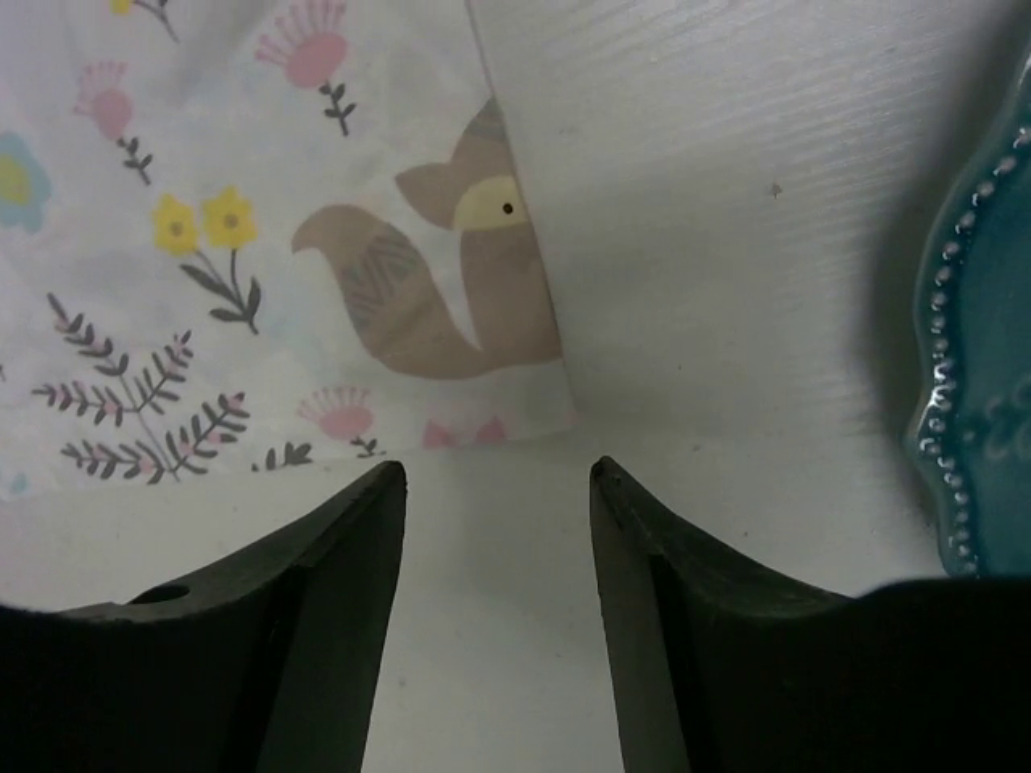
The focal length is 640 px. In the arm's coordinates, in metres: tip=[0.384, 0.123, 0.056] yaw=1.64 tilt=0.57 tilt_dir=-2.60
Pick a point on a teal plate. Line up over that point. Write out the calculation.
Teal plate: pixel (972, 425)
Spot straight below the gripper: (523, 432)
Gap right in the picture: about 0.095 m
Gap up in the picture: about 0.021 m
Picture right, in the arm's axes = (cos(yaw), sin(yaw)) = (cos(1.64), sin(1.64)) = (-0.069, 0.998)
Picture up, in the arm's axes = (-sin(yaw), cos(yaw)) = (-0.998, -0.069)
Move = gap right * picture right + gap up * picture up = 0.095 * (-0.069, 0.998) + 0.021 * (-0.998, -0.069) = (-0.028, 0.093) m
New position = tip + move = (0.384, 0.123) + (-0.028, 0.093) = (0.356, 0.216) m
Distance to move = sqrt((-0.028)^2 + 0.093^2) = 0.097 m
Lined up already (within 0.02 m)? 0.097 >= 0.02, so no
